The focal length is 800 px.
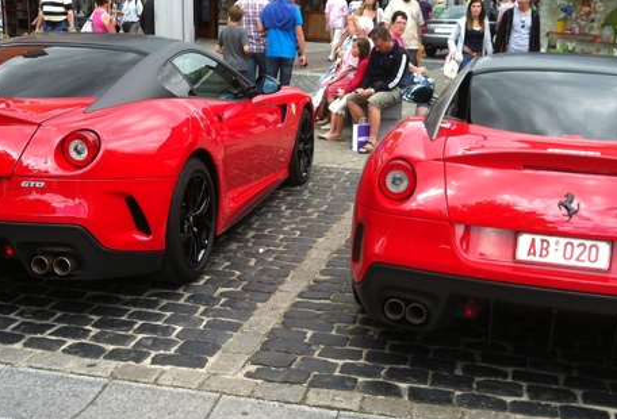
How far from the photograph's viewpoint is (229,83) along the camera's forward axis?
574 cm

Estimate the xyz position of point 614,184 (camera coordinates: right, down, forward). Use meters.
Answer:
(1.24, -0.10, 3.23)

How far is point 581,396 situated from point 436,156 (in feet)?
4.05

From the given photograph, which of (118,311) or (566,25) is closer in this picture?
(118,311)

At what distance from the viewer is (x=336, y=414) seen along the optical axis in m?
3.24

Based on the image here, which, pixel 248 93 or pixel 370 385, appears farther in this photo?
pixel 248 93

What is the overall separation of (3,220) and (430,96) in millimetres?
2885

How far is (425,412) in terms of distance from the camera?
10.8 ft

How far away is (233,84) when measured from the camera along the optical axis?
5.79m

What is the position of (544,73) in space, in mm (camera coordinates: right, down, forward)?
(1236, -711, 4211)

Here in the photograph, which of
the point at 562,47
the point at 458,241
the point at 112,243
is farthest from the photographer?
the point at 562,47

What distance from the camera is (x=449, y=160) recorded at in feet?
11.3

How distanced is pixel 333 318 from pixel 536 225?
4.81 ft

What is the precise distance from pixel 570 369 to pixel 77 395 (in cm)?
225

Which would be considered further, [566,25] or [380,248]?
[566,25]

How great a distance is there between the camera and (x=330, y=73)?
10.8 metres

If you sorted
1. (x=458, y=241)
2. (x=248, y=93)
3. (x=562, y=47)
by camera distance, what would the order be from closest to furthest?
1. (x=458, y=241)
2. (x=248, y=93)
3. (x=562, y=47)

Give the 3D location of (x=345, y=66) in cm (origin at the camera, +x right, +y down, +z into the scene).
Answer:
(47, -179, 1015)

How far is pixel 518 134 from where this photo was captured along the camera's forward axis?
3786 mm

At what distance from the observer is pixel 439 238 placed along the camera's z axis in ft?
10.9

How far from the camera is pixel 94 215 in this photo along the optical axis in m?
3.88

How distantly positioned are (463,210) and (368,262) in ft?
1.59
